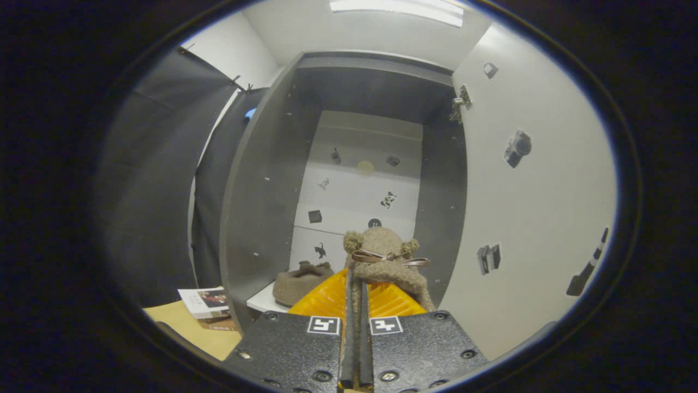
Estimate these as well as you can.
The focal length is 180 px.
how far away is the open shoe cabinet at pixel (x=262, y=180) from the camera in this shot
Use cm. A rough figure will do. I'd say 29 cm.
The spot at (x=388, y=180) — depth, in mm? Looks like 497 mm.
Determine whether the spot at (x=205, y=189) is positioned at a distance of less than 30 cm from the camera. nope
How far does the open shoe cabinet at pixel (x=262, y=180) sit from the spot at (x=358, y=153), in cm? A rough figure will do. ~31 cm
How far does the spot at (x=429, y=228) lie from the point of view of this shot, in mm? Depth: 372 mm.
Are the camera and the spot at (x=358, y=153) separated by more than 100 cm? nope
